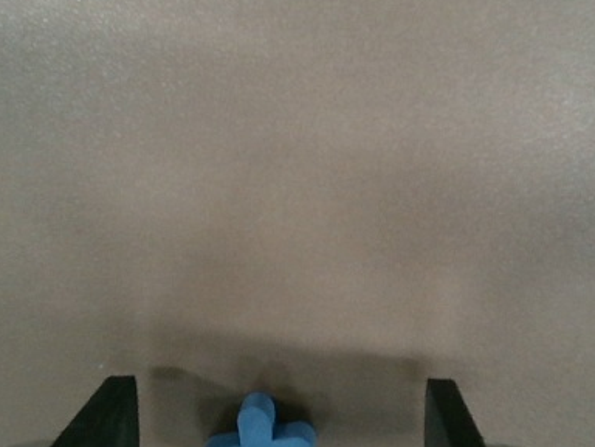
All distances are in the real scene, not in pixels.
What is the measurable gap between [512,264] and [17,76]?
0.434ft

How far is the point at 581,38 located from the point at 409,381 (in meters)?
0.096

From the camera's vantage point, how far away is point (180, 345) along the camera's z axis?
0.160 meters

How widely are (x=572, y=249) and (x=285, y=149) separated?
0.076 meters

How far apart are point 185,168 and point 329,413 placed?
74 mm

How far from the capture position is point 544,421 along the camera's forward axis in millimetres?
158

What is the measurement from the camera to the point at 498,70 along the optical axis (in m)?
0.141

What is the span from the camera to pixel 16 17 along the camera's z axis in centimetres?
14.7

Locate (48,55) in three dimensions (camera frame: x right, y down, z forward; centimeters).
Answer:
(-6.1, -4.2, 14.8)

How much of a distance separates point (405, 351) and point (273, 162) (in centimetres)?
6.0

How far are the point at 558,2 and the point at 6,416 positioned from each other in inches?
7.01

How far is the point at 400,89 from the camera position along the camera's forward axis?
144 mm

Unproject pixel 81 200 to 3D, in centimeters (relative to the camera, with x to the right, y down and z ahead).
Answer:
(-5.5, -0.6, 15.5)

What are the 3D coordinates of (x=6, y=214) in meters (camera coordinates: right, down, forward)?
(-0.075, -0.002, 0.157)

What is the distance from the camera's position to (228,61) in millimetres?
145

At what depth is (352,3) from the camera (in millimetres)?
141

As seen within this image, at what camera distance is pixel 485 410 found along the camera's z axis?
0.158 metres

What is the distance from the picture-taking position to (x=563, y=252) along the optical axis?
14.9 cm
